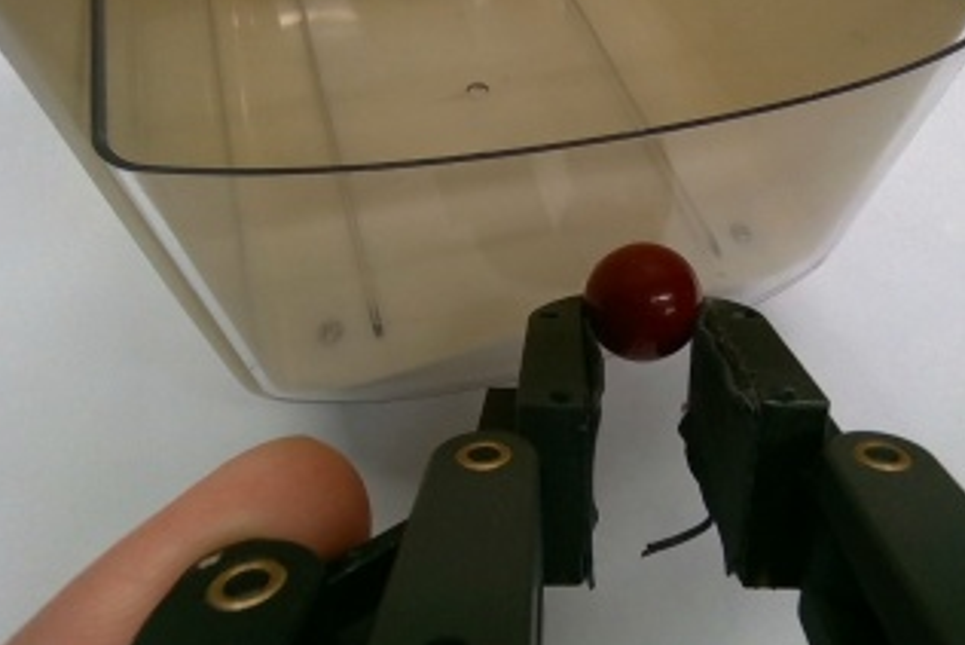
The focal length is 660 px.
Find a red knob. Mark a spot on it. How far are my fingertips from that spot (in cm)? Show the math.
Where the fingertips would meet: at (634, 380), depth ≈ 11.2 cm
Red knob: at (645, 301), depth ≈ 9.7 cm
Ahead = object depth − fingertip depth = 9.7 − 11.2 = -1.5 cm
Right of the fingertips ≈ 0.0 cm
Down from the fingertips ≈ -1.3 cm
Total distance = √(ahead² + right² + down²) = √((-1.5)² + 0.0² + (-1.3)²) = 2.0 cm
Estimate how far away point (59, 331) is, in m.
0.147
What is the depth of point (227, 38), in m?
0.202
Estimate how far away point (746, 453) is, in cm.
7.8
